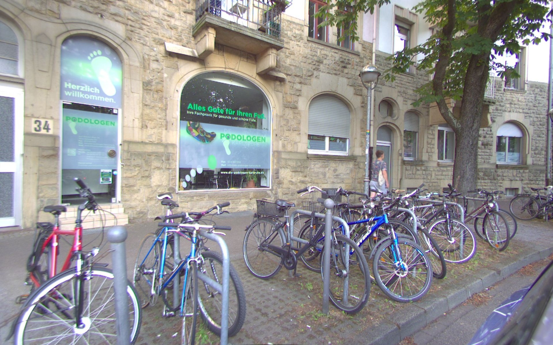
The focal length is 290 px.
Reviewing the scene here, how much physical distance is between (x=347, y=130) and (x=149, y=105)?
6.70 metres

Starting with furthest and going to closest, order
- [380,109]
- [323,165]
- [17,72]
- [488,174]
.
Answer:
[488,174]
[380,109]
[323,165]
[17,72]

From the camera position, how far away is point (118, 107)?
6.26 m

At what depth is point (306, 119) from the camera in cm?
919

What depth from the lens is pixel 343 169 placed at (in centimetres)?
987

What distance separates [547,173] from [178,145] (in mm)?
17104

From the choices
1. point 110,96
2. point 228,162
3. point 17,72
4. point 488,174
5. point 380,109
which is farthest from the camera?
point 488,174

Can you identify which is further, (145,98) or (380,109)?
(380,109)

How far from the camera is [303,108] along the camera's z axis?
9.11 m

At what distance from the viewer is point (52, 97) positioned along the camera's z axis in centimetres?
527

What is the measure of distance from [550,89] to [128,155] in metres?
18.7

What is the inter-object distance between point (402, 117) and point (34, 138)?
448 inches

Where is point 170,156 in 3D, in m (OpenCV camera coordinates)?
(-2.41, -0.28, 6.75)

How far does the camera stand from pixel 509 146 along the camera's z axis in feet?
52.2

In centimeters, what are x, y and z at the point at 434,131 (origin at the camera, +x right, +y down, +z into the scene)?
(691, -156, 1223)

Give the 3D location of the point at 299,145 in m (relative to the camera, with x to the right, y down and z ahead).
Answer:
(0.84, -0.71, 9.09)

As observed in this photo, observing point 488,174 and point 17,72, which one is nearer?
point 17,72

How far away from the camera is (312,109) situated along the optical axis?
374 inches

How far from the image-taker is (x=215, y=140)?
7487 millimetres

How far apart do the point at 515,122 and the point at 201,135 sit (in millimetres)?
15009

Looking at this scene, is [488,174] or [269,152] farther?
[488,174]

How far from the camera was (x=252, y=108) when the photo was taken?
1035 cm

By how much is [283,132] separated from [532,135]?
13.2 metres
